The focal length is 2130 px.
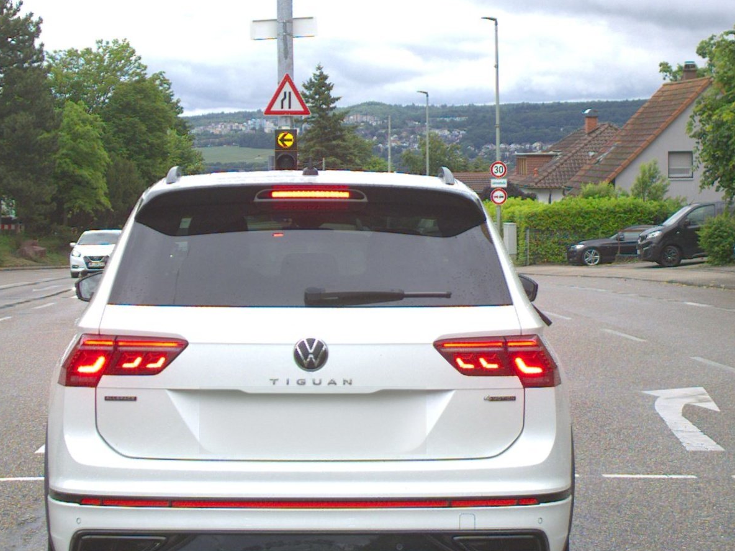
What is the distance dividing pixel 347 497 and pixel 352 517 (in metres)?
0.15

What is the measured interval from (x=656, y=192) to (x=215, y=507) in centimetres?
7156

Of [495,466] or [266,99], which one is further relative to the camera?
[266,99]

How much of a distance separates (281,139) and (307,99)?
2.78 ft

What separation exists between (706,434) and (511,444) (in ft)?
27.1

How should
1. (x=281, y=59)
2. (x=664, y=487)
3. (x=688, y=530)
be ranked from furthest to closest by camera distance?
1. (x=281, y=59)
2. (x=664, y=487)
3. (x=688, y=530)

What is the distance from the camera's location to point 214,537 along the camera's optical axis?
667 cm

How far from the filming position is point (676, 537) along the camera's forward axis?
32.8ft

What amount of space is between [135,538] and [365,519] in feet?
2.41

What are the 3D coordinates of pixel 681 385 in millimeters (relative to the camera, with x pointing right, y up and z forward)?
(2767, -962, 18750)

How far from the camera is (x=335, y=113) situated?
120 ft

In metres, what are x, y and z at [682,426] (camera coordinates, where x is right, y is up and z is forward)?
(2.23, -1.07, 15.12)

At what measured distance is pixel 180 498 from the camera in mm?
6734

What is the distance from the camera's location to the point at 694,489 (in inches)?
465

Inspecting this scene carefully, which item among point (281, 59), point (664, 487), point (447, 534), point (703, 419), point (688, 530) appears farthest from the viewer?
point (281, 59)

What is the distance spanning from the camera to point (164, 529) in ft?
22.1

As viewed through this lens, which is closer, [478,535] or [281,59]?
[478,535]

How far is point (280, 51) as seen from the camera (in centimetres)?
3651

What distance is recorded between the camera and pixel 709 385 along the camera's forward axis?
18.7 metres

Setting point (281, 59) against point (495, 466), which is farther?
point (281, 59)

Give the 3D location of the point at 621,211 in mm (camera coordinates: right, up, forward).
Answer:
(8685, 2163, 72848)

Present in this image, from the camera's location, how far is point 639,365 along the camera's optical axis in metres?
21.4

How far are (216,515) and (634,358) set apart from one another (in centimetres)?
1574
